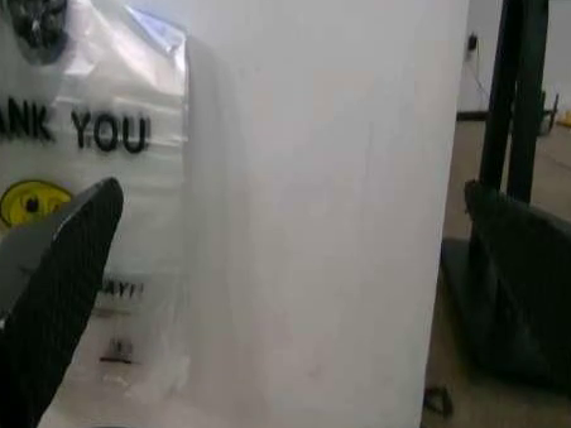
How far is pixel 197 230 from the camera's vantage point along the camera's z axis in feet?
1.71

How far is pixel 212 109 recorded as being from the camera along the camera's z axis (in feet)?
1.59

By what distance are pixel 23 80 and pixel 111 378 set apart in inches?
10.93

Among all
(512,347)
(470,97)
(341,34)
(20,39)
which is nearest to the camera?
(20,39)

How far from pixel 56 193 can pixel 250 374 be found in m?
0.32

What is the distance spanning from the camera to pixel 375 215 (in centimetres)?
57.0

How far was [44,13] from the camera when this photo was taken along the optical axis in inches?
15.14

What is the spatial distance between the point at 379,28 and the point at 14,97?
1.400 ft

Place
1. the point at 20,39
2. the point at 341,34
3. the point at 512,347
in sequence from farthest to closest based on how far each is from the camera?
the point at 512,347 > the point at 341,34 > the point at 20,39

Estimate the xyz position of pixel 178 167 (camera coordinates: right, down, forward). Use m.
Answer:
(-0.118, -0.038, 0.440)

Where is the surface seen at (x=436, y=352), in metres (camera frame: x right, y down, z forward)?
(0.324, 0.225, 0.934)

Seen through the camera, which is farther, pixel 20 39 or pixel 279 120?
pixel 279 120

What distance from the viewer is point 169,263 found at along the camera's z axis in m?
0.47

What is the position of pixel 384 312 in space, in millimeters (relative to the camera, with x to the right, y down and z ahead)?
(141, 106, 614)

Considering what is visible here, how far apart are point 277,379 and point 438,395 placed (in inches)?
15.40

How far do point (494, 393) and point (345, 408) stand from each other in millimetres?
381

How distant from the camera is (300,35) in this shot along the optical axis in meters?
0.49

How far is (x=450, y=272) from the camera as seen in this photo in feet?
3.55

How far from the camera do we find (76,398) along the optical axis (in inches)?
21.14

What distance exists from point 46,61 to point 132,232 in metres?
0.16

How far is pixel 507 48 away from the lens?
0.92 meters

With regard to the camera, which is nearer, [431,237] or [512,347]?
[431,237]
